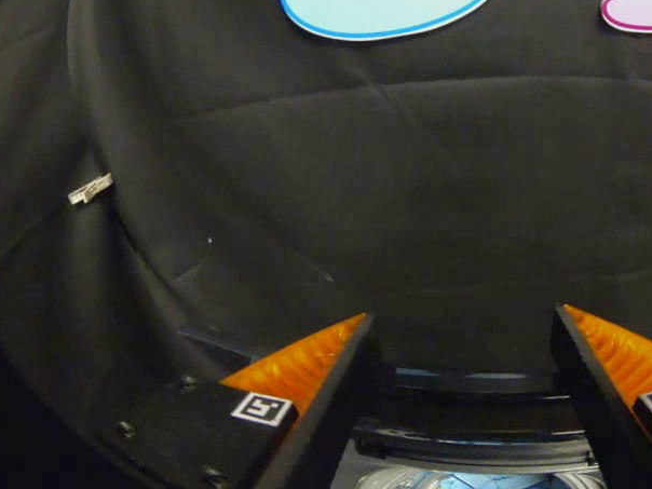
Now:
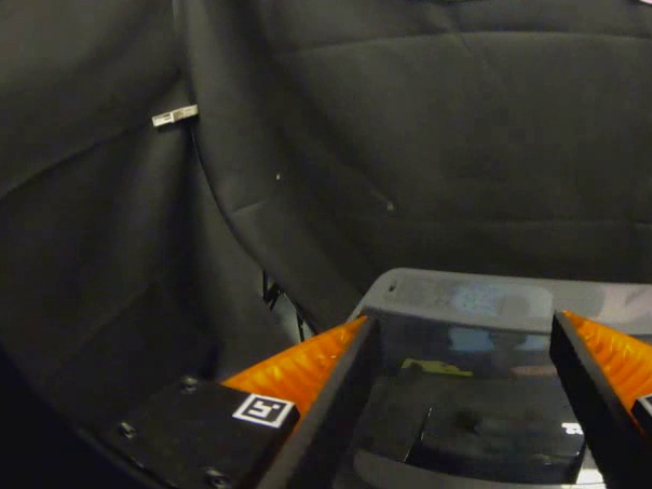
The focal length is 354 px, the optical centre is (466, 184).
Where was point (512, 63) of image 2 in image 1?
[448, 118]
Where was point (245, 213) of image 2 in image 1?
[184, 278]
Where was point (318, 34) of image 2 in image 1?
[216, 89]
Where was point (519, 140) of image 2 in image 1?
[463, 207]
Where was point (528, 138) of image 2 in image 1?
[473, 204]
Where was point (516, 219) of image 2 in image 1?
[467, 283]
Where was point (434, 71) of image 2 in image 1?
[353, 133]
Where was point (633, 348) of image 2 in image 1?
on the gripper
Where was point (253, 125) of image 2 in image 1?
[170, 192]
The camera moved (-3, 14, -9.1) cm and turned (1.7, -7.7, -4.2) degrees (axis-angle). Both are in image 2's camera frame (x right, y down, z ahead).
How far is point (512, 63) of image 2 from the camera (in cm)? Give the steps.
In image 1: (448, 118)
Lens distortion: too large to triangulate
Estimated depth ≈ 53.3 cm
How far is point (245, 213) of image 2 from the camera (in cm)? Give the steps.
In image 1: (184, 278)
Lens distortion: too large to triangulate
Estimated depth ≈ 72.4 cm
